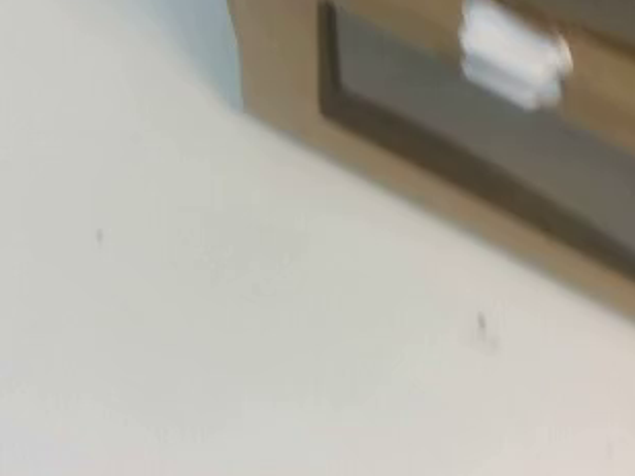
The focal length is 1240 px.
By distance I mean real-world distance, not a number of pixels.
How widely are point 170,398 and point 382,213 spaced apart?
0.132 m

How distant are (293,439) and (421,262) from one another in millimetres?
102

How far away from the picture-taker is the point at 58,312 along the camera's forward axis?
1.889 ft

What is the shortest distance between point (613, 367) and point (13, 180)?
30.1 centimetres

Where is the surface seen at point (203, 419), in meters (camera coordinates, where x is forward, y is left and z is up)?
(0.541, 0.050, -0.080)

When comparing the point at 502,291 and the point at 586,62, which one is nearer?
the point at 586,62

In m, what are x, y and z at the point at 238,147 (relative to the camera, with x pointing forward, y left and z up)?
(0.613, 0.039, 0.045)

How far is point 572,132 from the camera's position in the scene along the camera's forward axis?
0.466 m

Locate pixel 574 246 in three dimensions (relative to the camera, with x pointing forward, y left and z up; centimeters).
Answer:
(52.2, -10.7, -0.4)

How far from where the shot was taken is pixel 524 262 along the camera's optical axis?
56.3 centimetres

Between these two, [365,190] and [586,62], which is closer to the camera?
[586,62]

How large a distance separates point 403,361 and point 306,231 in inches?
3.21

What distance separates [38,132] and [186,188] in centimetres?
8.6

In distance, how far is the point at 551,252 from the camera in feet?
1.764

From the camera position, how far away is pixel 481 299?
21.91 inches

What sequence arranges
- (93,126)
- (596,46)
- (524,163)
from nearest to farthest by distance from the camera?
(596,46), (524,163), (93,126)

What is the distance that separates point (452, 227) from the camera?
1.892ft

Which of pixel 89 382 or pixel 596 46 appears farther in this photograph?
pixel 89 382

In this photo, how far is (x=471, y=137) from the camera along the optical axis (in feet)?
1.705

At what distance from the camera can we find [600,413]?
525 millimetres

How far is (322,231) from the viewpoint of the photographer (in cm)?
58.3

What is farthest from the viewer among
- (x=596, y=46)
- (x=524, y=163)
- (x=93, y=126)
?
(x=93, y=126)

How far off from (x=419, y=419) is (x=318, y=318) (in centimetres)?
6.7
